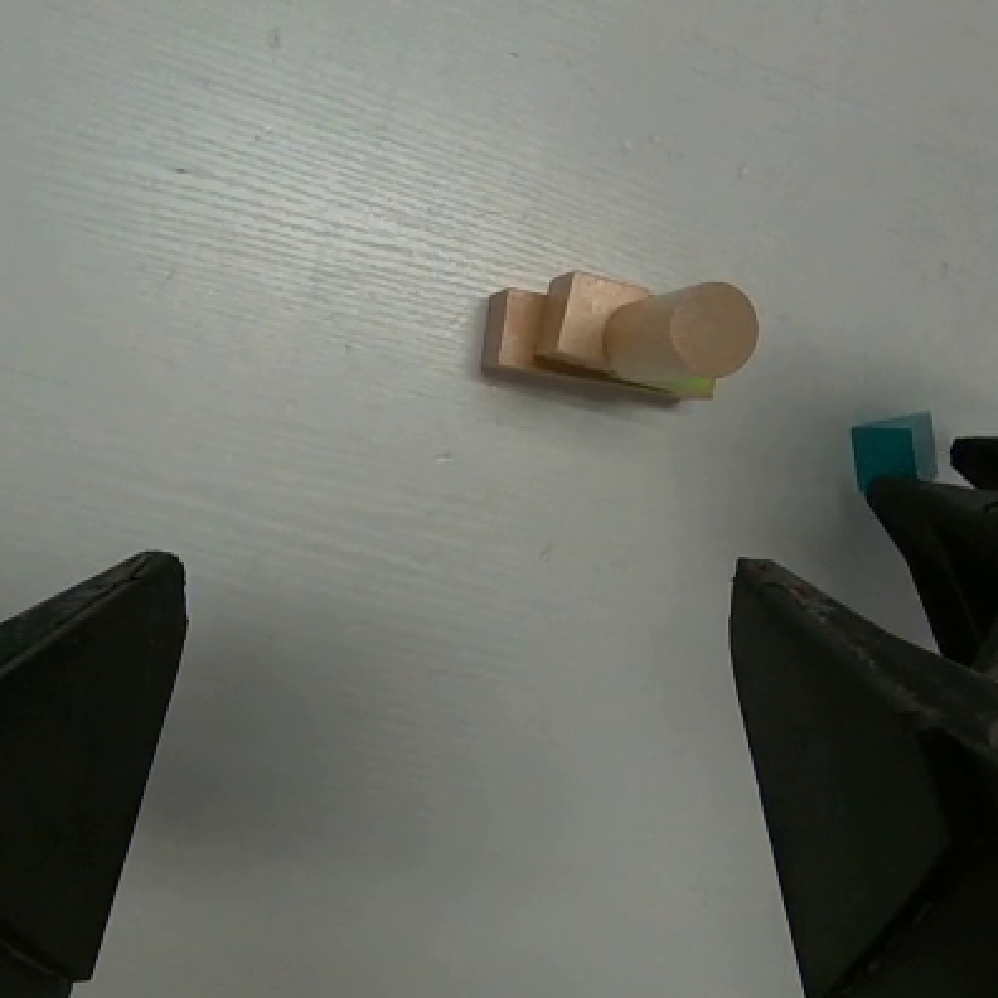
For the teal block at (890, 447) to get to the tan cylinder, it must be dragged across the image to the left.
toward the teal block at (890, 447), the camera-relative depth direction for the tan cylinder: farther
